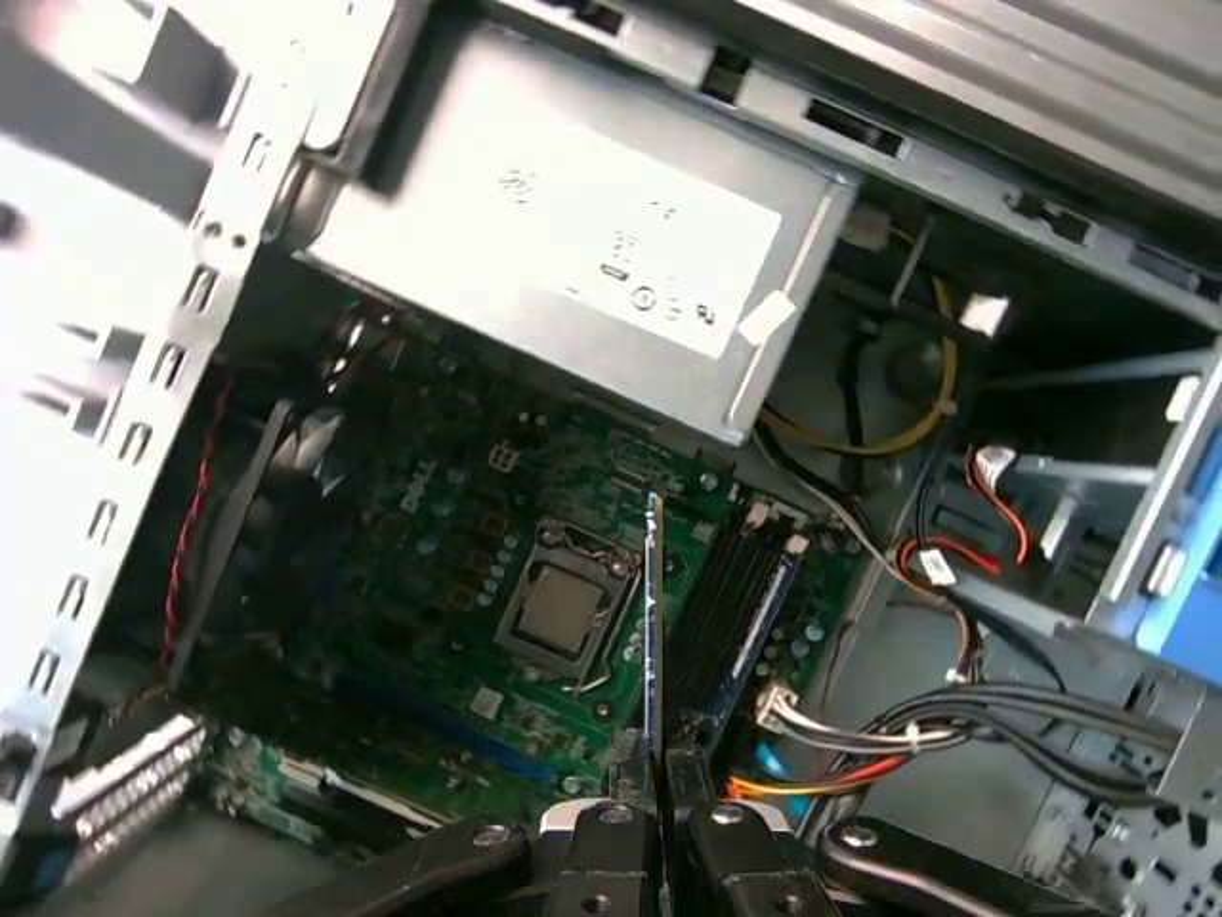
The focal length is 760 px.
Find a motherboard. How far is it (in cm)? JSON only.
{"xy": [455, 677], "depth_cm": 35.7}
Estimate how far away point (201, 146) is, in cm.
35.5
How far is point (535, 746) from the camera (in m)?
0.350
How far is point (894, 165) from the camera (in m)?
0.193
